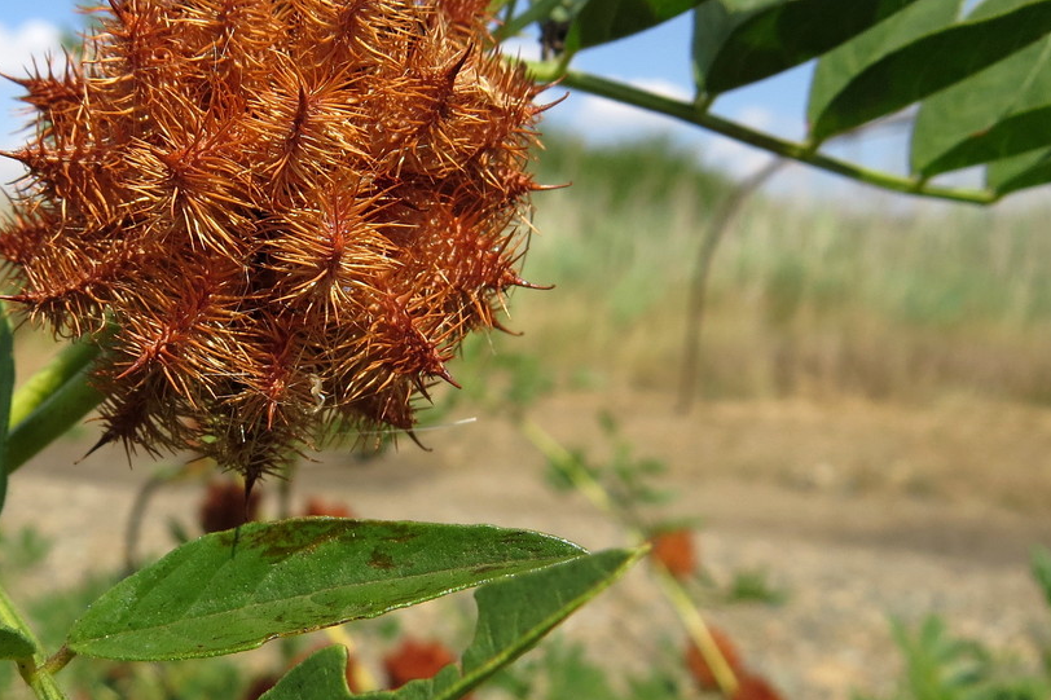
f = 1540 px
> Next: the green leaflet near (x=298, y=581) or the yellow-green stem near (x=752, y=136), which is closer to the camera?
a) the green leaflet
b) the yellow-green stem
a) the green leaflet
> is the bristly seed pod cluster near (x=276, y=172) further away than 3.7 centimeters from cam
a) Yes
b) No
a) Yes
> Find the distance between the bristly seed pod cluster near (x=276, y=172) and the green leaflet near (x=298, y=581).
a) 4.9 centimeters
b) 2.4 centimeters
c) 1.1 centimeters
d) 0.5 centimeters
b) 2.4 centimeters
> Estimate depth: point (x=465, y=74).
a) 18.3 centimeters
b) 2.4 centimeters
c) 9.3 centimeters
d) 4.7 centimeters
c) 9.3 centimeters
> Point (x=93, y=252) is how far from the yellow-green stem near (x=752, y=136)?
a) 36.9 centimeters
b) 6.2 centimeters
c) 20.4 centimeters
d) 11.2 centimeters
b) 6.2 centimeters
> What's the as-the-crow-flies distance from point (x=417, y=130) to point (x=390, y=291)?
1.0 centimeters.
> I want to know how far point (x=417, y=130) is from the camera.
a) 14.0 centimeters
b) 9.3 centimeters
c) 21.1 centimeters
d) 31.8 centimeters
b) 9.3 centimeters
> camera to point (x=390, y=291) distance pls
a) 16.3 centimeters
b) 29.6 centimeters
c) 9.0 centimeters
c) 9.0 centimeters
